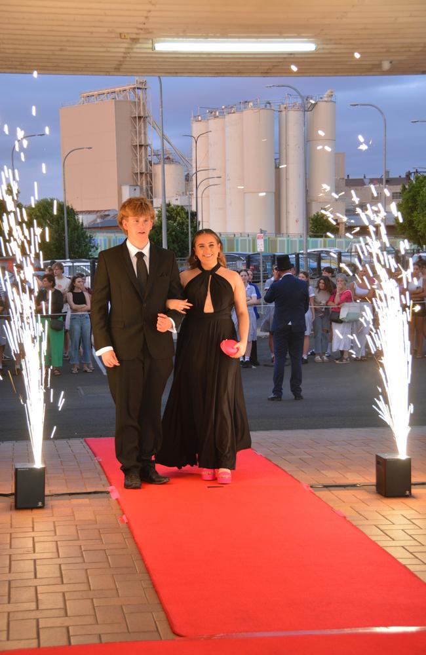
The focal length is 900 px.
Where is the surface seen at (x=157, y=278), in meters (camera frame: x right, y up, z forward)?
(-0.44, 0.39, 7.15)

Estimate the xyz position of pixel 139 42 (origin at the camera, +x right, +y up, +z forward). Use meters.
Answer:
(-0.79, 3.04, 9.62)

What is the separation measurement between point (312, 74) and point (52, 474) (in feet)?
20.4

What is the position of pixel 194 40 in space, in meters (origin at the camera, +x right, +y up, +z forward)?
(-0.19, 3.08, 9.68)

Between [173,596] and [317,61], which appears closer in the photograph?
[173,596]

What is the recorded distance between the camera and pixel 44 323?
16.8m

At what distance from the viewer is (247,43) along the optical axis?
9852mm

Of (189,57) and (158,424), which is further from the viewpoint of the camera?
(189,57)

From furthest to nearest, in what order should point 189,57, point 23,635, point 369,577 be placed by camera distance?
1. point 189,57
2. point 369,577
3. point 23,635

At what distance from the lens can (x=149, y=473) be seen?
23.9 feet

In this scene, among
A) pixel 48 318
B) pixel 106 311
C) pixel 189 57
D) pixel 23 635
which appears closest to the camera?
pixel 23 635

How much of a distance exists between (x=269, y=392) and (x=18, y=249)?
8321 millimetres

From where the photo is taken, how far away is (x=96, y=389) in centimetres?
1491

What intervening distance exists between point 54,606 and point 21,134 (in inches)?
157

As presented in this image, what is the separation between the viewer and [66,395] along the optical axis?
558 inches

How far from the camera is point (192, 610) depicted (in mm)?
4402

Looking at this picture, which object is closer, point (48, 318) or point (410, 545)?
point (410, 545)

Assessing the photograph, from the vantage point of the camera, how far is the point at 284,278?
14016 millimetres

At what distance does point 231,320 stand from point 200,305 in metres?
0.33

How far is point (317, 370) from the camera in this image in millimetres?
17359

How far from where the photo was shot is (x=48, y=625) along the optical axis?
14.0 feet

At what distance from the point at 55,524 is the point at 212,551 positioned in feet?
4.44

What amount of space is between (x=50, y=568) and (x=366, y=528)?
7.04 feet
